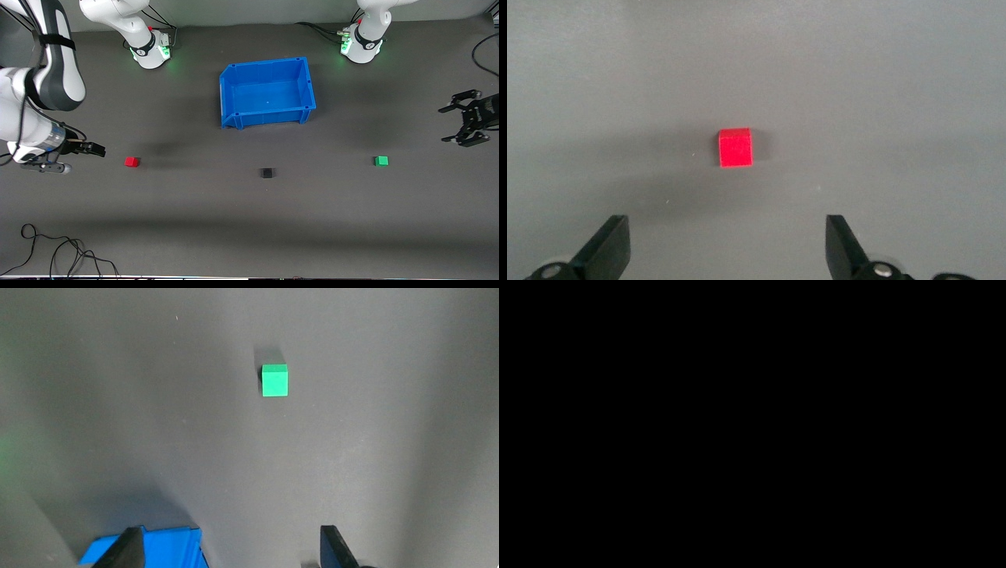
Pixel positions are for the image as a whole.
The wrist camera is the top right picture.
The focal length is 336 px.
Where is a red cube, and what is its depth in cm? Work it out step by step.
Pixel: (736, 148)
Endpoints: (734, 129), (737, 167)
Span in pixels = sqrt((737 - 734)**2 + (167 - 129)**2) = 38 px
True span ~ 4.3 cm
Distance from the camera = focal length * true span / span in pixels = 336 * 4.3 / 38 = 38.0 cm
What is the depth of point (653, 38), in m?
0.376
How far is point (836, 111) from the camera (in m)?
0.399
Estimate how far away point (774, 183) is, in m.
0.412
